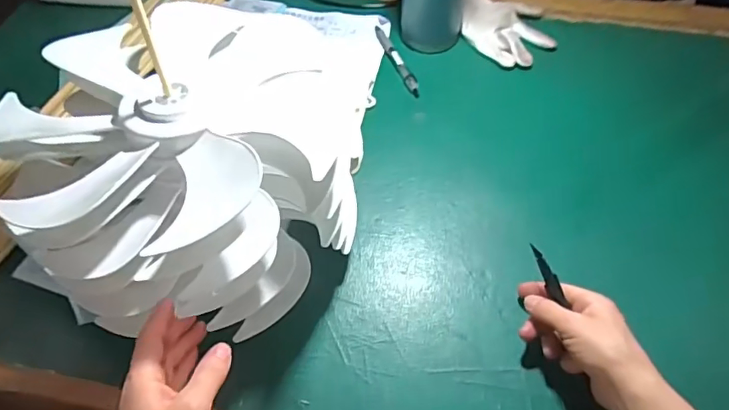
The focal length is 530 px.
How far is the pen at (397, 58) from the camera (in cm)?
68.1
